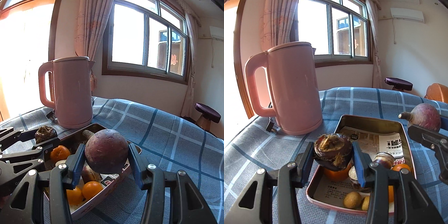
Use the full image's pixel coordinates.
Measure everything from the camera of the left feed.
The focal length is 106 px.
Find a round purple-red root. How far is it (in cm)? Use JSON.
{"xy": [107, 151], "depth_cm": 9.0}
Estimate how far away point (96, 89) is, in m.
1.116
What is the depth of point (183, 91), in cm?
168.0
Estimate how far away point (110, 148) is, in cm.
9.1
